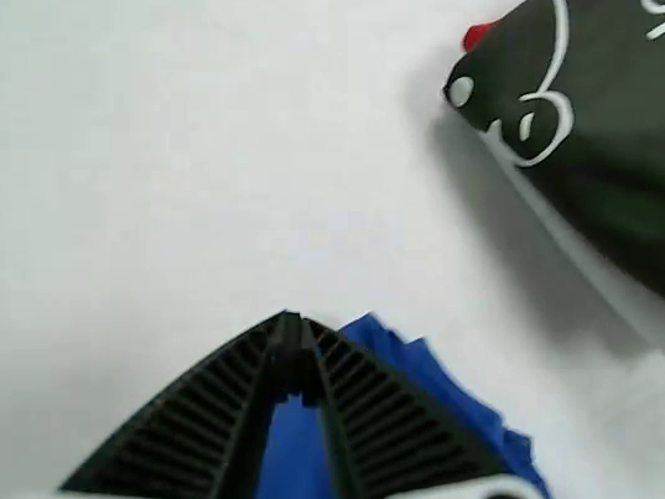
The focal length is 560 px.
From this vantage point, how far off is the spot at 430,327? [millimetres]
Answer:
220 mm
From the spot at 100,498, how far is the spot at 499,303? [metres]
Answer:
0.175 m
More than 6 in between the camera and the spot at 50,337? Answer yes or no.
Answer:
Yes
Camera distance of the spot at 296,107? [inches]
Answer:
9.6 in
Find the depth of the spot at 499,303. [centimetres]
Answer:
22.2 cm
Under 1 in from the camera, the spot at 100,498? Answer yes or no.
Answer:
No
